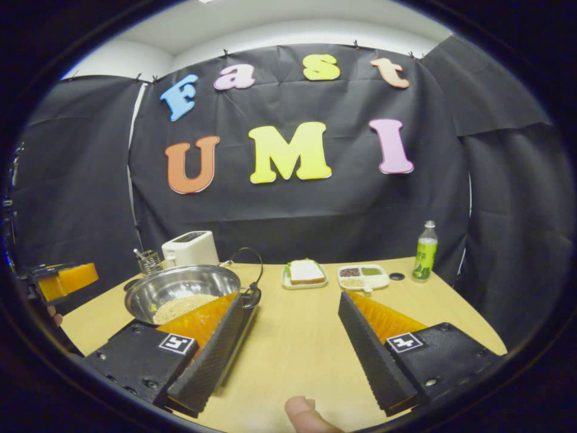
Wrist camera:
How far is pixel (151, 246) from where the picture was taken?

84.6cm

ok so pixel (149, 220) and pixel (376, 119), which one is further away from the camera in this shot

pixel (149, 220)

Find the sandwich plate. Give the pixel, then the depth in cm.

(304, 273), 58.7cm

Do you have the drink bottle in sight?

yes

